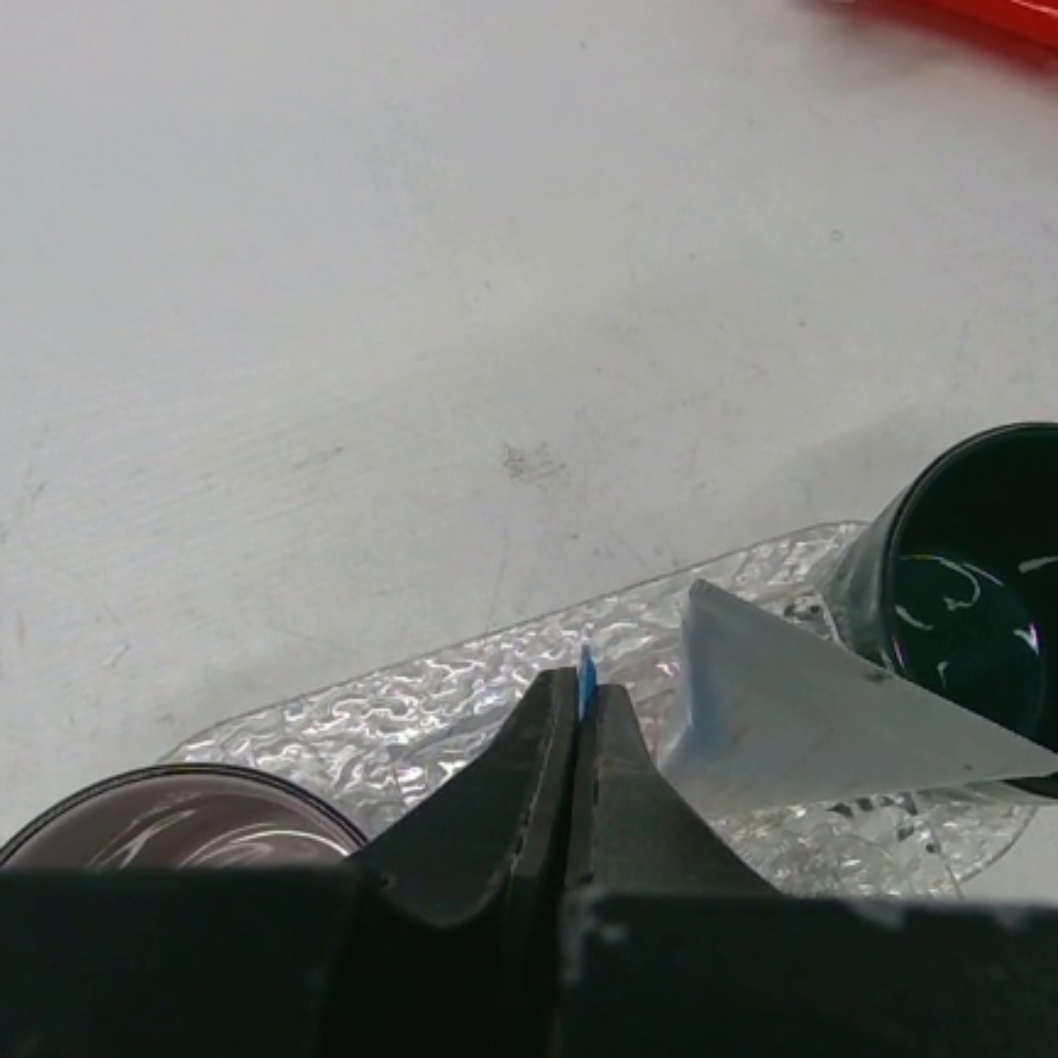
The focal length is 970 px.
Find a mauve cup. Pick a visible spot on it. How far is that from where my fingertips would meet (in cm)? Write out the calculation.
Where the fingertips would meet: pixel (583, 703), depth: about 14.9 cm
Mauve cup: pixel (167, 814), depth: about 19.3 cm
Forward = object depth - fingertip depth = 19.3 - 14.9 = 4.4 cm
Right of the fingertips: about -8.6 cm
Down from the fingertips: about 2.8 cm
Distance = sqrt(forward^2 + right^2 + down^2) = sqrt(4.4^2 + (-8.6)^2 + 2.8^2) = 10.1 cm
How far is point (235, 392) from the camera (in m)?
0.303
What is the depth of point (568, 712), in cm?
12.4
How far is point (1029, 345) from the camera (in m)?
0.337
